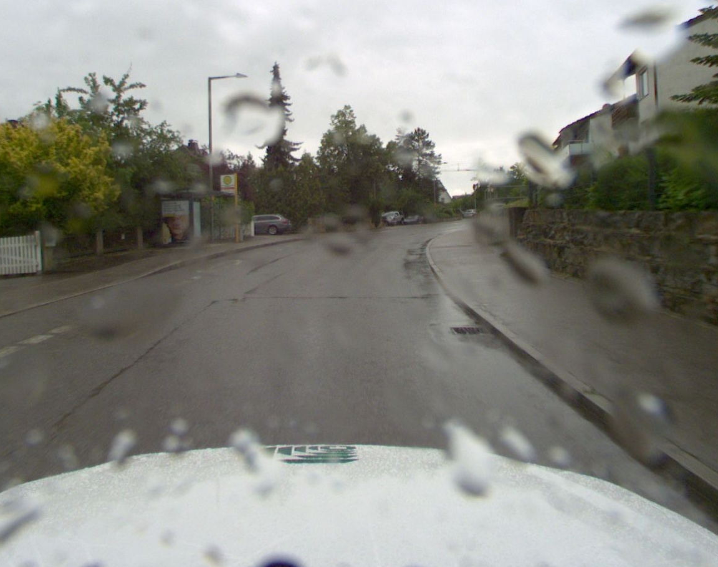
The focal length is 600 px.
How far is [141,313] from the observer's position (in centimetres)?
935

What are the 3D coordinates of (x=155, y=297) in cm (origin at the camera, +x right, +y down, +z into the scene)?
(-388, 25, 1108)

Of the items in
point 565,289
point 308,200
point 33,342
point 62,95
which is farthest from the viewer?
point 308,200

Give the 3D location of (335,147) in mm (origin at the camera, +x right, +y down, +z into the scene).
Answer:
(-2438, -12254, 54003)

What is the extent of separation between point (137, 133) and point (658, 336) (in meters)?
19.2

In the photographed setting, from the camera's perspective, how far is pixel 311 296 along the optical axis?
11454 mm

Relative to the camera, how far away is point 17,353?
6560 mm

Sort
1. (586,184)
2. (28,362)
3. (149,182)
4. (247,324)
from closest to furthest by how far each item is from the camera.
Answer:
(28,362) < (247,324) < (586,184) < (149,182)

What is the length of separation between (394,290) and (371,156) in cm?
4200

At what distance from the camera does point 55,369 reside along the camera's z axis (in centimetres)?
591

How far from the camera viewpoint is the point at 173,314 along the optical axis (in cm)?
938

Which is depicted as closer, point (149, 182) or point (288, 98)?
point (149, 182)

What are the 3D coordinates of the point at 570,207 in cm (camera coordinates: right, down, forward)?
(466, -174, 1410)

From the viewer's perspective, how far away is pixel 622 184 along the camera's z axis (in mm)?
11813

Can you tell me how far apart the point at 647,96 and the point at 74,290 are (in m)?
30.4

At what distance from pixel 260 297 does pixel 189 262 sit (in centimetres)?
844

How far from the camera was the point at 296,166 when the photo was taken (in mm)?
47433

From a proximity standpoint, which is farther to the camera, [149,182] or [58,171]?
[149,182]

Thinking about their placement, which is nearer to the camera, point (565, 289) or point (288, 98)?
point (565, 289)

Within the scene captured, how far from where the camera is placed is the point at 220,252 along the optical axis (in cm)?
2193

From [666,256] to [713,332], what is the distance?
7.40 feet

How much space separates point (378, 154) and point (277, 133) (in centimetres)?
929

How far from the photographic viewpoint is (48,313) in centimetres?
919
